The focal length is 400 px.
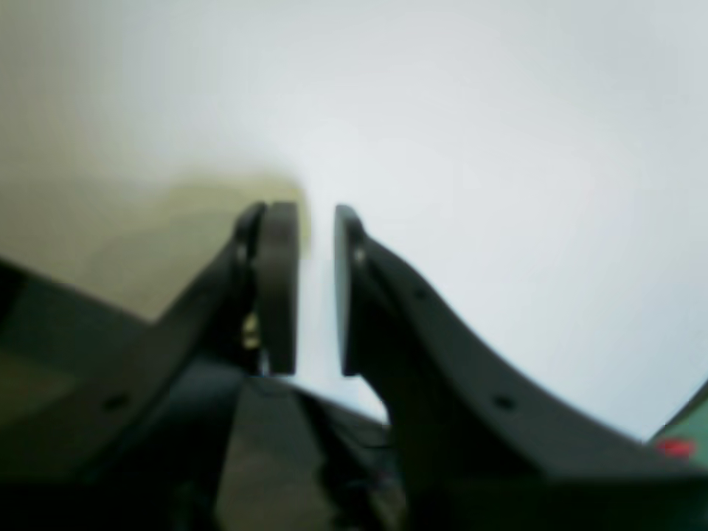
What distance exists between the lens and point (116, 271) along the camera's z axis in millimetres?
121

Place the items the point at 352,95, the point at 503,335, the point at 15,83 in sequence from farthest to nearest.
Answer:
the point at 503,335 > the point at 352,95 > the point at 15,83

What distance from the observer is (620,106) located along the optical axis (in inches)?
7.29

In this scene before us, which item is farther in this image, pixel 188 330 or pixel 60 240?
pixel 60 240

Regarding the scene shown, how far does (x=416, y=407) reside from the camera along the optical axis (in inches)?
2.97

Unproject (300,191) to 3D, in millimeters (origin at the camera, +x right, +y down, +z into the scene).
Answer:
(-19, -26, 139)

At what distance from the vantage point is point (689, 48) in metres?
0.192

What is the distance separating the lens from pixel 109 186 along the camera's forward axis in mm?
114

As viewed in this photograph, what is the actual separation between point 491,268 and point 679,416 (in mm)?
211

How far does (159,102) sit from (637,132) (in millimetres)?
201

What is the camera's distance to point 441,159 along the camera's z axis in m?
0.158

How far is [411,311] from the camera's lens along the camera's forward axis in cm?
7.8

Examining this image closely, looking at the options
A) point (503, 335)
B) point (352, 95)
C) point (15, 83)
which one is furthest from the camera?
point (503, 335)

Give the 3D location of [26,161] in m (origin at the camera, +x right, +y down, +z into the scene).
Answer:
(-0.092, -0.029, 0.104)

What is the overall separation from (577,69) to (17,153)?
0.199 metres

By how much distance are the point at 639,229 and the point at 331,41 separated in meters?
0.180

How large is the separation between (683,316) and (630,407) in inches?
2.43

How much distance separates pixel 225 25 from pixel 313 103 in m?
0.034

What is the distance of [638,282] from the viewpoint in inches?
9.00

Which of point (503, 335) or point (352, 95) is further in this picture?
point (503, 335)

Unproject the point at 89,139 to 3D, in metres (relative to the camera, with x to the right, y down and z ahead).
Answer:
(-0.076, -0.036, 0.109)

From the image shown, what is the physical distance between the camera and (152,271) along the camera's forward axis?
0.126m

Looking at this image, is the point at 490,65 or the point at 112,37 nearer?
the point at 112,37
